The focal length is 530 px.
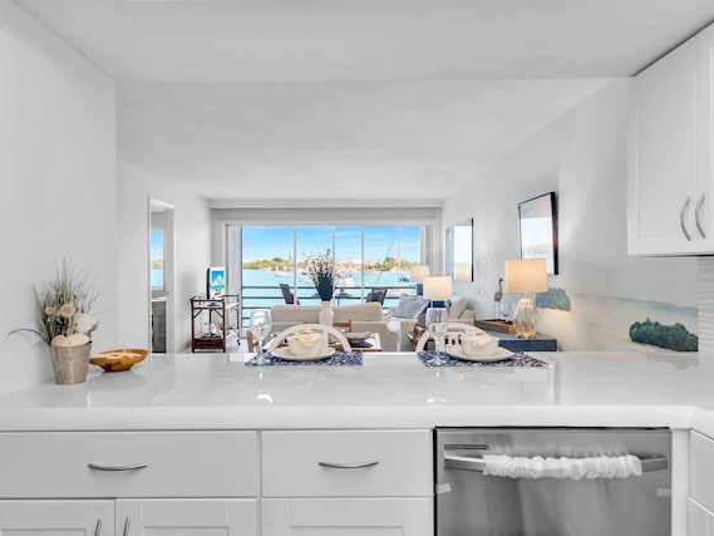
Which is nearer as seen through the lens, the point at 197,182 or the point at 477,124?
the point at 477,124

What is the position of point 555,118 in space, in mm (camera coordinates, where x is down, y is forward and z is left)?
(-1145, 4079, -1518)

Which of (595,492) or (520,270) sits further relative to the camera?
(520,270)

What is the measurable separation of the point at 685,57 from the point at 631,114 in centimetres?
33

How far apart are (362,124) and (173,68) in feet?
7.92

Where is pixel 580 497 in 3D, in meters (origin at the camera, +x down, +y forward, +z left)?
(0.57, 1.32, -0.55)

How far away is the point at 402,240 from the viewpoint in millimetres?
10116

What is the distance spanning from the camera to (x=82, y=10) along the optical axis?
5.10ft

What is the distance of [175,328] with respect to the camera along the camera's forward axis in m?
7.38

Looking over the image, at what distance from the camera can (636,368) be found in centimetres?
182

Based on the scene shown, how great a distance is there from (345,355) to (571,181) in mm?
2500

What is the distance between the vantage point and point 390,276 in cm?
1018

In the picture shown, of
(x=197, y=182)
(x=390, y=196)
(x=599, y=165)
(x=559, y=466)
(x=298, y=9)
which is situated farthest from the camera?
(x=390, y=196)

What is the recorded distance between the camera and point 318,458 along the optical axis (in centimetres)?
130

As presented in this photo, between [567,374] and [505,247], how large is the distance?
3763 mm

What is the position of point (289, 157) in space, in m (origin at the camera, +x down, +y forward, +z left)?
(-1.16, 5.53, 0.71)

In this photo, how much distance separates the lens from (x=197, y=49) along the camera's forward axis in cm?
183

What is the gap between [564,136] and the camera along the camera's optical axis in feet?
12.9

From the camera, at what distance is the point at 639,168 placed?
6.75ft

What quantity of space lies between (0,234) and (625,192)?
2.96m

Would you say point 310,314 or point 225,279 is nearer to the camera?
point 310,314

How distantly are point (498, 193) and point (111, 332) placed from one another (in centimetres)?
442

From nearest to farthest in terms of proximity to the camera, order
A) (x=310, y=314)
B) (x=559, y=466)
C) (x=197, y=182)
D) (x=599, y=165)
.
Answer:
1. (x=559, y=466)
2. (x=599, y=165)
3. (x=310, y=314)
4. (x=197, y=182)
